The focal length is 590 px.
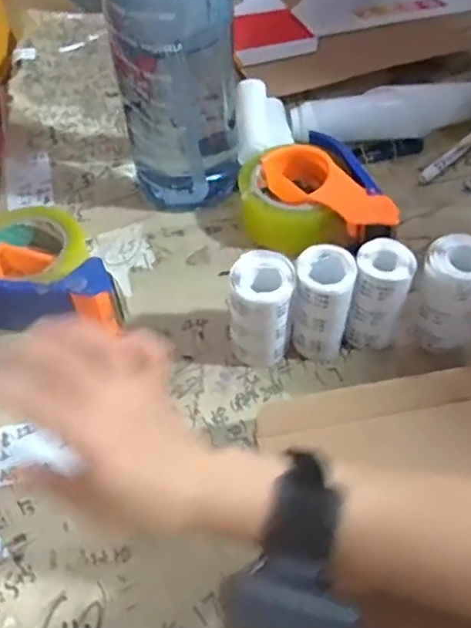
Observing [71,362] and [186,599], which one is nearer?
[71,362]

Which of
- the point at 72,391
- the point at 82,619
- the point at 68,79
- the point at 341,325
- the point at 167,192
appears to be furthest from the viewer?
the point at 68,79

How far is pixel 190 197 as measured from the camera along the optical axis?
0.615 meters

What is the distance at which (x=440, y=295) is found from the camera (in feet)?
1.501

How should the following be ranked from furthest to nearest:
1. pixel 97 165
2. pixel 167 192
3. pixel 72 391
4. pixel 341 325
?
pixel 97 165 > pixel 167 192 > pixel 341 325 > pixel 72 391

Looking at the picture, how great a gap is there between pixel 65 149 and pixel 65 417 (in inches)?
19.19

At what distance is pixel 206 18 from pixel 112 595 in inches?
17.30

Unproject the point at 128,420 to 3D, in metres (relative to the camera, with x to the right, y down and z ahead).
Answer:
(-0.058, 0.058, 0.320)

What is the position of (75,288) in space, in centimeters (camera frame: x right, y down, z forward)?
(-13.1, -2.1, 48.3)

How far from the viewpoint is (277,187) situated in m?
0.605

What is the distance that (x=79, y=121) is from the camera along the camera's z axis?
29.32 inches

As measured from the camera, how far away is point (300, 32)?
0.897 metres

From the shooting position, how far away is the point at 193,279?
56.6 cm

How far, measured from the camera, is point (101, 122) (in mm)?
738

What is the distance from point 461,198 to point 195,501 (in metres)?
0.464

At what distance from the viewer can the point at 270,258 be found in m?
0.450

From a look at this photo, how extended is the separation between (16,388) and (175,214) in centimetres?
35.5

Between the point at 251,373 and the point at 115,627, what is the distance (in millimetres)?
214

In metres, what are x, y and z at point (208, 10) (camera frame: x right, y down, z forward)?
(-0.022, -0.241, 0.470)

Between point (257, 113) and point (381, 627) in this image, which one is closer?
point (381, 627)

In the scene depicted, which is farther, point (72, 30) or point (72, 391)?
point (72, 30)

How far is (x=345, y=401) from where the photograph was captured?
1.444 feet

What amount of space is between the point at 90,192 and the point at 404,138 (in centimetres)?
35.2
